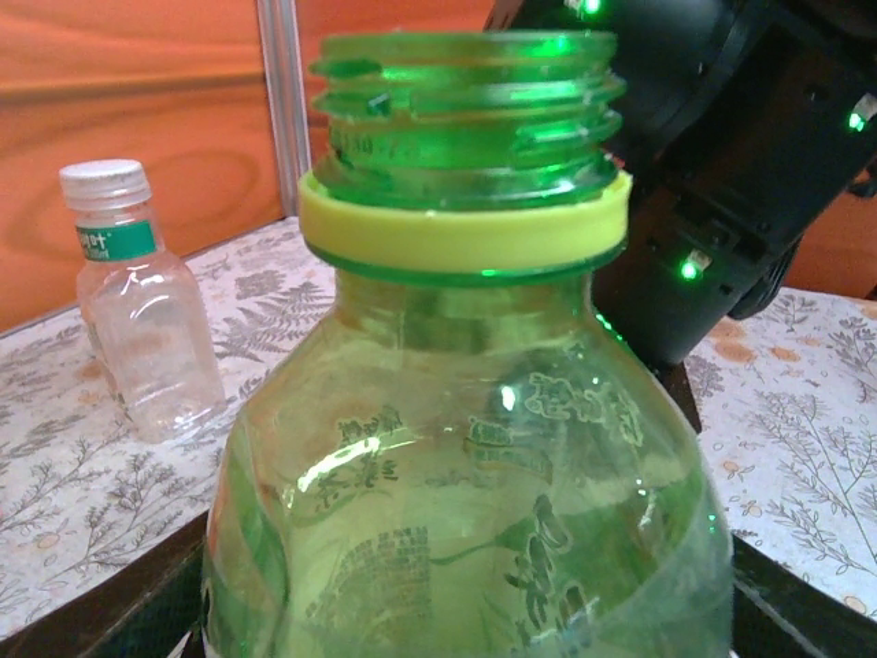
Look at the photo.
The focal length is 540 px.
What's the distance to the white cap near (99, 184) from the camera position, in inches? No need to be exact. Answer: 11in
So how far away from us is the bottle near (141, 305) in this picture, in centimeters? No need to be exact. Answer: 30cm
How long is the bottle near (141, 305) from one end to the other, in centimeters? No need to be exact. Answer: 17cm
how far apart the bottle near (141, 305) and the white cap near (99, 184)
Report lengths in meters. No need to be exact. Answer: 0.07m
